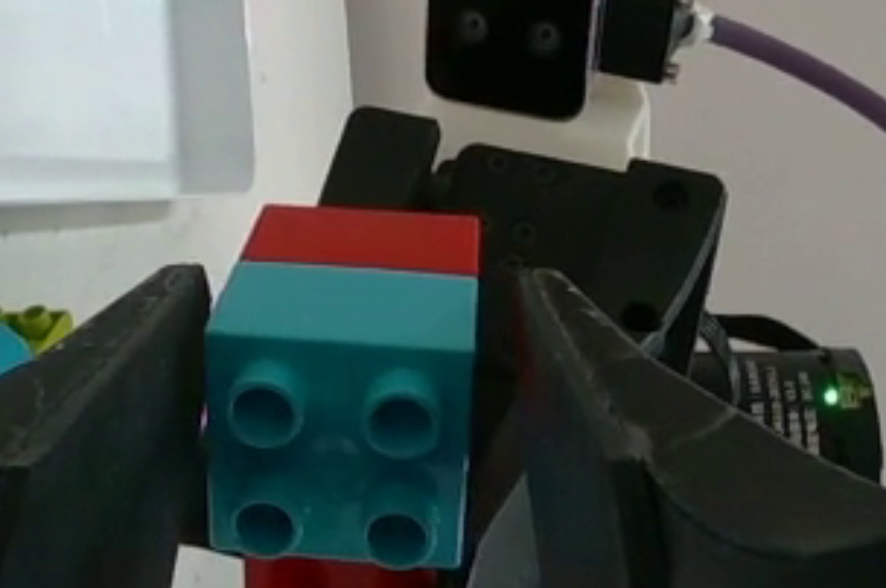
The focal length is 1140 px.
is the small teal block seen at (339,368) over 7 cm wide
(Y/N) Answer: N
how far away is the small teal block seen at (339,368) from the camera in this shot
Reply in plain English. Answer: It's about 13.4 cm away.
